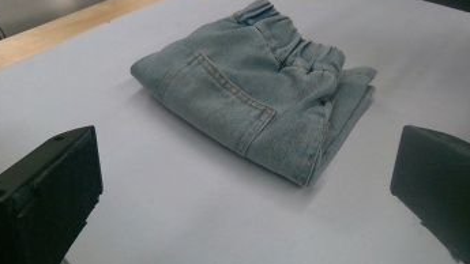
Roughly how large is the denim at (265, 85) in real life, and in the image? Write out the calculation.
Real size ≈ 17.9 cm
Endpoints: (188, 35), (345, 138)
Size in pixels = √((345 − 188)² + (138 − 35)²) = 188 px
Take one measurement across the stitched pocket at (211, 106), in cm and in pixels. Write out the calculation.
Real size ≈ 4.8 cm
Endpoints: (196, 127), (230, 82)
Size in pixels = √((230 − 196)² + (127 − 82)²) = 56 px
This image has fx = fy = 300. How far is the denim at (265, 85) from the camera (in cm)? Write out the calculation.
Depth = focal length × real size ÷ size in pixels = 300 × 17.9 ÷ 188 = 28.6 cm
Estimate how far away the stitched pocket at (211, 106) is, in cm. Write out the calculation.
Depth = focal length × real size ÷ size in pixels = 300 × 4.8 ÷ 56 = 25.7 cm
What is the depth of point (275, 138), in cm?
22.9
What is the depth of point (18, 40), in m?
0.417
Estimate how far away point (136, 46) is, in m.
0.375
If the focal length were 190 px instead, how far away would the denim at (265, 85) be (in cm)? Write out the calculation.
Depth = focal length × real size ÷ size in pixels = 190 × 17.9 ÷ 188 = 18.1 cm
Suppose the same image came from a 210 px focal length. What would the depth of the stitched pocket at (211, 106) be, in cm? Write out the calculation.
Depth = focal length × real size ÷ size in pixels = 210 × 4.8 ÷ 56 = 18.0 cm
